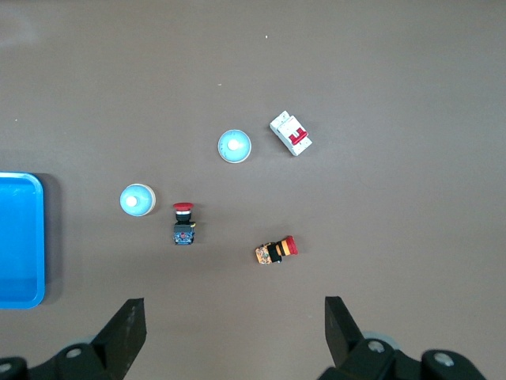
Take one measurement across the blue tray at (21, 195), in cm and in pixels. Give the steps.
True size ≈ 26.0 cm
Edges: (22, 172), (22, 308)
Apparent size = 308 - 172 = 136 px
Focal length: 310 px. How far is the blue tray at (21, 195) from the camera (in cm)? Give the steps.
Depth = focal length · true size / apparent size = 310 · 26.0 / 136 = 59.3 cm
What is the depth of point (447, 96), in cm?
59.3
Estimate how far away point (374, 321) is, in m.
0.620
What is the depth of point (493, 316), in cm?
62.0
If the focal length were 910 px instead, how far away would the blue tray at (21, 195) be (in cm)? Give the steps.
Depth = focal length · true size / apparent size = 910 · 26.0 / 136 = 174.0 cm
